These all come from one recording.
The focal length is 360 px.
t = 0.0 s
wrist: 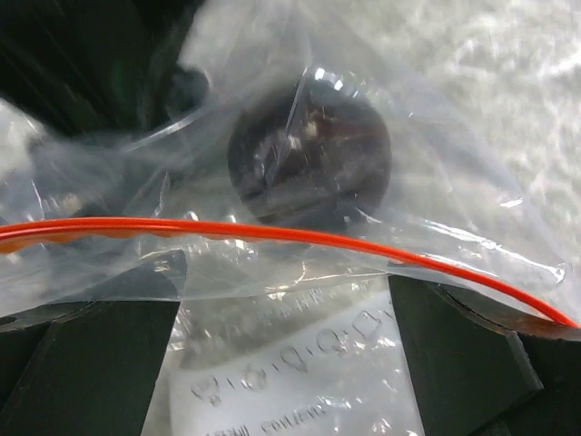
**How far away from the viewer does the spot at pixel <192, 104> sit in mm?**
195

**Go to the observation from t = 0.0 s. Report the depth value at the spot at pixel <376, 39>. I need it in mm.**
208

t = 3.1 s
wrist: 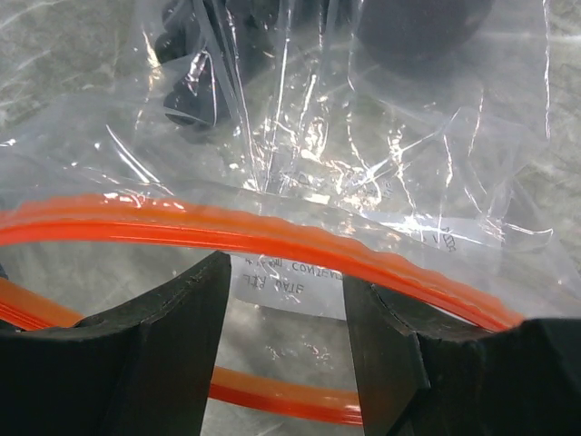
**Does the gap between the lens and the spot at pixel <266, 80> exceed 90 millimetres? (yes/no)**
yes

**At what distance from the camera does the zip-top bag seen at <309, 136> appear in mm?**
183

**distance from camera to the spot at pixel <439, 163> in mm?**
165

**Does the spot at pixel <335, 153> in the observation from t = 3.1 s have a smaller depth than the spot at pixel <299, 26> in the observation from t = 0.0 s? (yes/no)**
yes

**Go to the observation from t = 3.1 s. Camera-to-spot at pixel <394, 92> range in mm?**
178

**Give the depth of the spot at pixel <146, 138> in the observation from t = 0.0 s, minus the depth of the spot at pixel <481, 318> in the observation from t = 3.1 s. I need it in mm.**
37

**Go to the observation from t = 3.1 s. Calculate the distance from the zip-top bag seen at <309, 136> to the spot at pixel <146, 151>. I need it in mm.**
94

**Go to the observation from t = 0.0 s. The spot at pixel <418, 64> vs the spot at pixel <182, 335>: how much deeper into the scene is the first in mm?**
42

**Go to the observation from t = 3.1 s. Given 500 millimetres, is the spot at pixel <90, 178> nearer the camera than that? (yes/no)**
yes

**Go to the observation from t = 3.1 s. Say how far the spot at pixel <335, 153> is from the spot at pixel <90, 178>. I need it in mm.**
142

